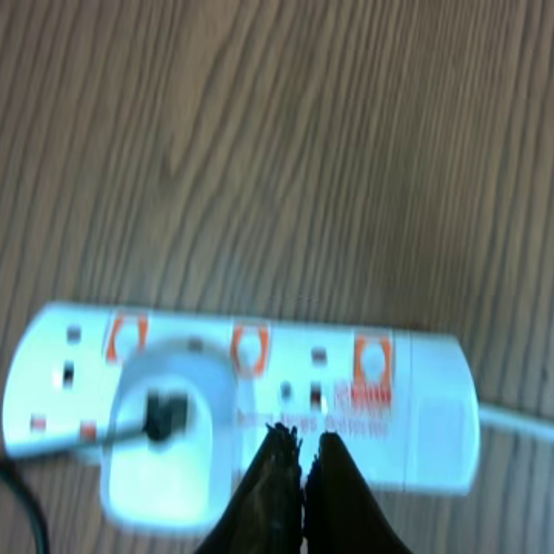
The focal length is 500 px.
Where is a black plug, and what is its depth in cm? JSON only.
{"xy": [168, 408], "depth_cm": 18.9}
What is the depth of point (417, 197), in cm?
25.6
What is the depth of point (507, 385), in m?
0.244
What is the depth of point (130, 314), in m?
0.230
